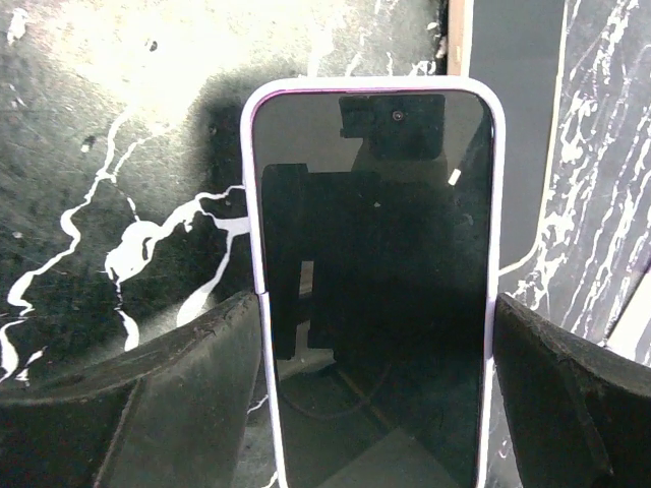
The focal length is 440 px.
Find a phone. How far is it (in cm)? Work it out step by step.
Position in the image: (371, 151)
Endpoints: (254, 282), (496, 282)
Apparent size = 496 - 254 = 242 px
True size ≈ 7.5 cm
Depth = focal length × true size / apparent size = 440 × 7.5 / 242 = 13.6 cm
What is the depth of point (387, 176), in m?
0.13
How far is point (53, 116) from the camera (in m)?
0.11
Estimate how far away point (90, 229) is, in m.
0.13
